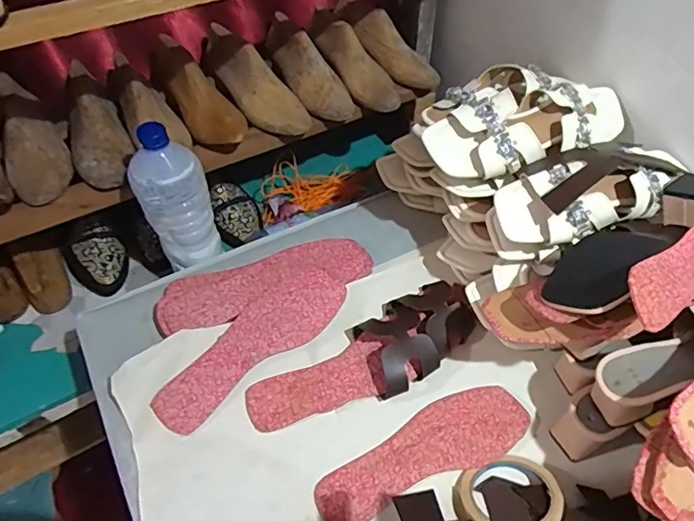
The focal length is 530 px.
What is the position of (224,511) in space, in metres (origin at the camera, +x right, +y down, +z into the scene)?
(-0.118, 0.248, 0.545)

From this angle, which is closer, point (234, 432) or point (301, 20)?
point (234, 432)

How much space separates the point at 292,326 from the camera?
0.644m

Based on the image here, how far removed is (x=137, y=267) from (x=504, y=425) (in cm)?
64.5

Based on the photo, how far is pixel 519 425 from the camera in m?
0.574

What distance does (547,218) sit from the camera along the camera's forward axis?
52.6cm

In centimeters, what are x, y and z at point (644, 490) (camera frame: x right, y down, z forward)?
(24.9, 19.3, 42.0)

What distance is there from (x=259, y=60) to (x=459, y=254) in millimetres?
429

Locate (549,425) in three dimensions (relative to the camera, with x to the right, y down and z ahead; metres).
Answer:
(0.232, 0.188, 0.582)

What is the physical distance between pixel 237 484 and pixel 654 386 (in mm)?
427

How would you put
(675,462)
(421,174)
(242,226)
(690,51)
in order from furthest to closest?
(242,226) > (421,174) > (690,51) > (675,462)

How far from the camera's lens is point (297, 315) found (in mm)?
650

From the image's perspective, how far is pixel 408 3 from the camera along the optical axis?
2.929 ft

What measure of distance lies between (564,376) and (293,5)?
0.789 m

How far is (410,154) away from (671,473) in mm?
478

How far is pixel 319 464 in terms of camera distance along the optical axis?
0.564m

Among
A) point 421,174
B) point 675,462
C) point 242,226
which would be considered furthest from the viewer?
point 242,226

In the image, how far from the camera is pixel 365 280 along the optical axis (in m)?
0.684

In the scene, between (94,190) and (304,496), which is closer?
(304,496)

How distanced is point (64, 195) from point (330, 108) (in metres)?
0.385

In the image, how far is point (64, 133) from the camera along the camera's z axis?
86.8 centimetres

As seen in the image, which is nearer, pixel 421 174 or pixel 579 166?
pixel 579 166

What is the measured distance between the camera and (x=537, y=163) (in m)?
0.579
